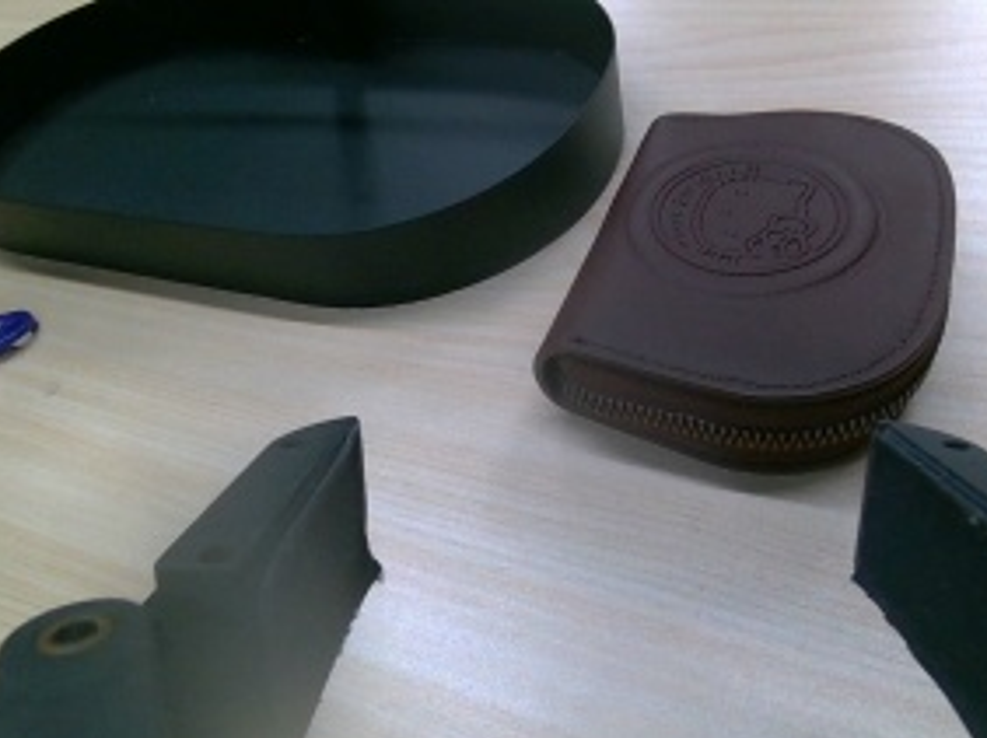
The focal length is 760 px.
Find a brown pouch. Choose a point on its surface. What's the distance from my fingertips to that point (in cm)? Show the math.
Where the fingertips would meet: pixel (604, 463), depth ≈ 11.2 cm
Brown pouch: pixel (743, 337), depth ≈ 16.6 cm
Forward = object depth − fingertip depth = 16.6 − 11.2 = 5.4 cm
Right of the fingertips ≈ 3.4 cm
Down from the fingertips ≈ -2.4 cm
Straight-line distance = √(forward² + right² + down²) = √(5.4² + 3.4² + (-2.4)²) = 6.8 cm
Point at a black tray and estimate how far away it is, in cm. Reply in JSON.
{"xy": [351, 173], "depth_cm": 27.8}
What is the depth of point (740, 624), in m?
0.155
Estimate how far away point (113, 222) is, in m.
0.244
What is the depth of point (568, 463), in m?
0.187
